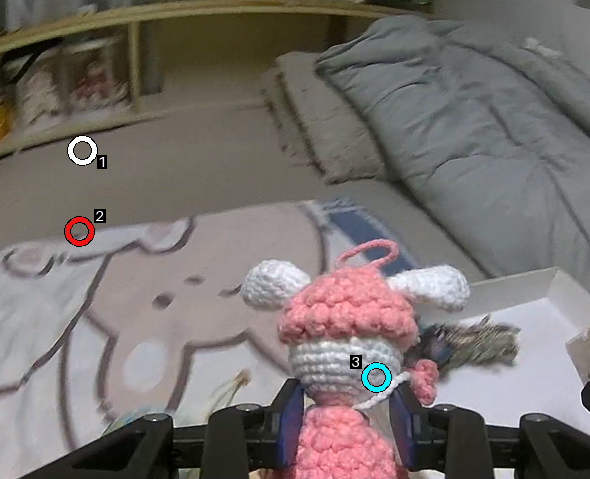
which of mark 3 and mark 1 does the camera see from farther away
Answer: Farther: mark 1
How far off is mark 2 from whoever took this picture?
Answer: I'd estimate 610 mm.
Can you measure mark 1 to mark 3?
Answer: Estimated: 958 mm.
